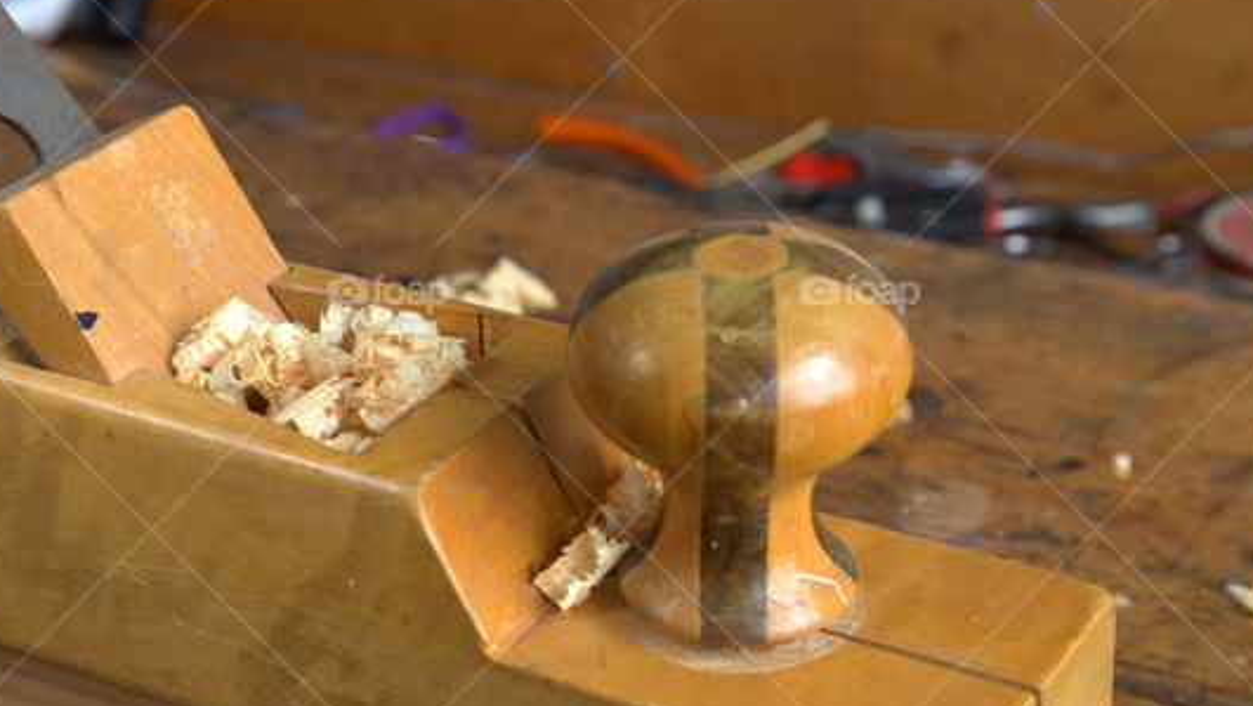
The distance between the lens and the wooden hand plane at (291, 544) is 64.3 cm.
The distance between the lens and the wooden front knob at (739, 416) is 59.2 cm.
The distance between the lens and the surface at (1070, 126) is 116.4 cm.
The distance between the lens and the surface at (440, 598) is 62.8 cm.
The distance between the lens and the surface at (1157, 567) is 77.1 cm.
The distance between the lens and the surface at (126, 494) is 66.1 cm.
As the crow flies, the wooden hand plane at (291, 544) to the wooden front knob at (739, 416) is 10.7 cm.
